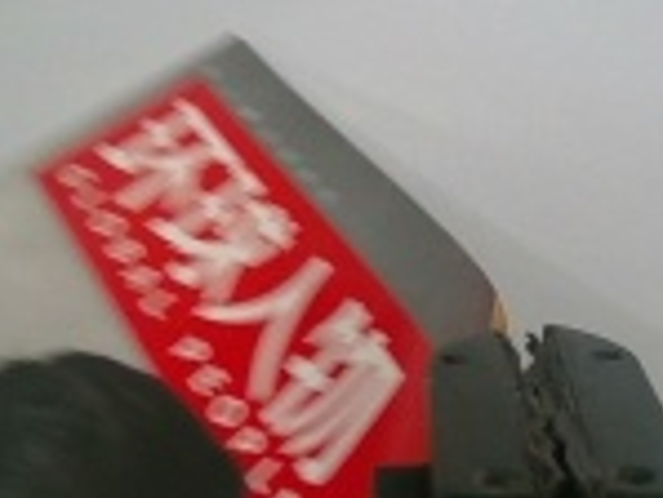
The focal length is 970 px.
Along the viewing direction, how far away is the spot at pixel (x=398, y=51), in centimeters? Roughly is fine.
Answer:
about 26 centimeters
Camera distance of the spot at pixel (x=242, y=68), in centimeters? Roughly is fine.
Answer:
about 27 centimeters
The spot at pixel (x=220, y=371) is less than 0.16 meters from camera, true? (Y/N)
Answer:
N
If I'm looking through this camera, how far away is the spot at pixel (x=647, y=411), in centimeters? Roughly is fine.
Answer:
about 9 centimeters
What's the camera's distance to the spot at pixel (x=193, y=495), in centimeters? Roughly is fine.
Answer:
about 19 centimeters
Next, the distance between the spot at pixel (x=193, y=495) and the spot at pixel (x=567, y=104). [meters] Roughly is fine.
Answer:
about 0.13 meters
